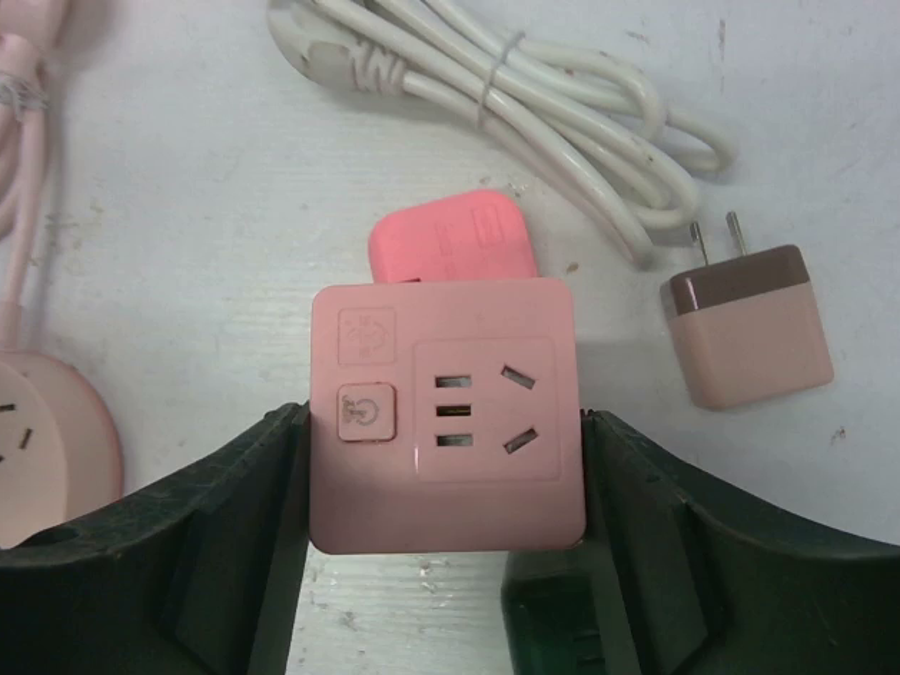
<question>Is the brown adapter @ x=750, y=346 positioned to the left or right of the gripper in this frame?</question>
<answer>For the brown adapter @ x=750, y=346, it's right.</answer>
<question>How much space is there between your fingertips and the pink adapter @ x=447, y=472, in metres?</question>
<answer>It measures 0.02 m.</answer>
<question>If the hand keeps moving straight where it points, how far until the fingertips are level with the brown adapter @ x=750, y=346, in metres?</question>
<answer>0.04 m ahead.</answer>
